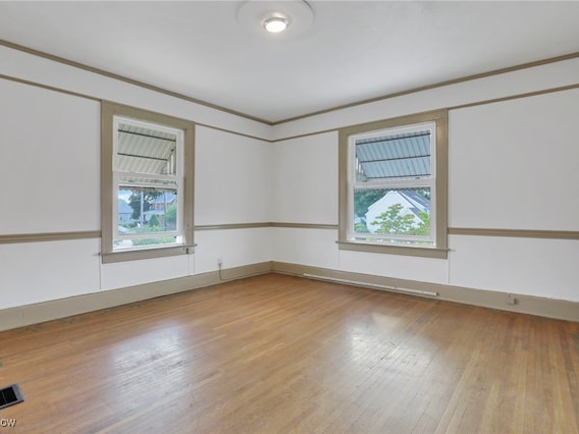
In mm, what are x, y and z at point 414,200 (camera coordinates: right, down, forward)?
(1735, -235, 4481)

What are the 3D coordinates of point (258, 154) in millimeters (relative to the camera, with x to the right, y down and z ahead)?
(-567, -1136, 5794)

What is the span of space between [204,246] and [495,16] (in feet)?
14.1

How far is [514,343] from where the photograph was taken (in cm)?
282

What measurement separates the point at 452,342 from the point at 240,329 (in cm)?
195

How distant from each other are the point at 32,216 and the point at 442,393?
3.96 meters

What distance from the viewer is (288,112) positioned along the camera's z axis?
539 cm

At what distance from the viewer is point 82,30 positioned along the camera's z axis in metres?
2.89

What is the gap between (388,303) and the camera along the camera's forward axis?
4.04 metres

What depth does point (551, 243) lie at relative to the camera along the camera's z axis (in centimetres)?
349

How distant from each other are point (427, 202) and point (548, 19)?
7.24 feet

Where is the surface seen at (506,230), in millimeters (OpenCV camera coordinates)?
(2508, 159, 3745)

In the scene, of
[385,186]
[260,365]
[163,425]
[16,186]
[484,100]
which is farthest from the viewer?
[385,186]

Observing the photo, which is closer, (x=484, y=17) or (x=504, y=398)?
(x=504, y=398)

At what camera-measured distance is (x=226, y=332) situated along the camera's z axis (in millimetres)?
3065

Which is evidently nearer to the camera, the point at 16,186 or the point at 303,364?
the point at 303,364

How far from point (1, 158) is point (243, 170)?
3160 millimetres

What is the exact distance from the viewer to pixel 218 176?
5095 millimetres

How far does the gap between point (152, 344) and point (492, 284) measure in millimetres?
3767

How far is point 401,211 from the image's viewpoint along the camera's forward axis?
4619 mm

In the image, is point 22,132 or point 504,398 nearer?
point 504,398

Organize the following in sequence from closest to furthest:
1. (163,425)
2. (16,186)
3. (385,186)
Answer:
(163,425) → (16,186) → (385,186)

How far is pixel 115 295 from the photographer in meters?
3.85
